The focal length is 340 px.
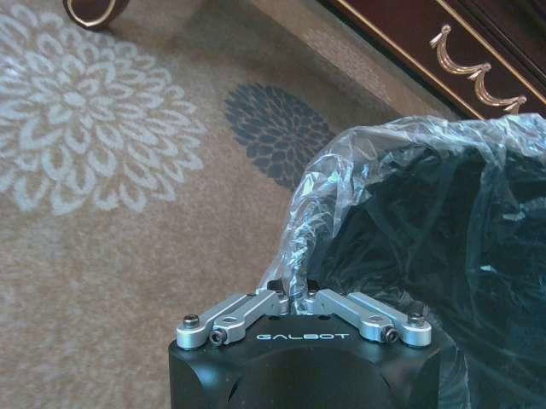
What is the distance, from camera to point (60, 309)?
38.2 cm

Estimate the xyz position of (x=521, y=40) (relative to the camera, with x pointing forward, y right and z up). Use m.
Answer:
(0.564, 0.419, 0.286)

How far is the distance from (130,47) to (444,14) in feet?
1.954

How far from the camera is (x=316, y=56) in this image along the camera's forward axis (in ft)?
3.969

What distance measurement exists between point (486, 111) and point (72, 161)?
2.477 ft

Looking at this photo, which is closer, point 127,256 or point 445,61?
point 127,256

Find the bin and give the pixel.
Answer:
[444, 256]

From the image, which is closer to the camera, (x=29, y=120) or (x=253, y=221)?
(x=29, y=120)

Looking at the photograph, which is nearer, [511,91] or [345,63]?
[511,91]

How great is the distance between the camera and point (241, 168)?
67.7cm

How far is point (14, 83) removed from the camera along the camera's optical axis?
19.78 inches

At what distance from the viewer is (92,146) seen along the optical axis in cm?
51.8

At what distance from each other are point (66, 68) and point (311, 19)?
1.137 meters

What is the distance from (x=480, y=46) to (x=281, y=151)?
0.427 metres

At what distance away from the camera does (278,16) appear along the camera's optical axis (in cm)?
121.8

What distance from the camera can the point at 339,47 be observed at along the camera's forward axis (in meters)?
1.419

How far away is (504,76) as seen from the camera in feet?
2.011

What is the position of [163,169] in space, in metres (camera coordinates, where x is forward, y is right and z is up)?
(0.569, -0.187, 0.068)
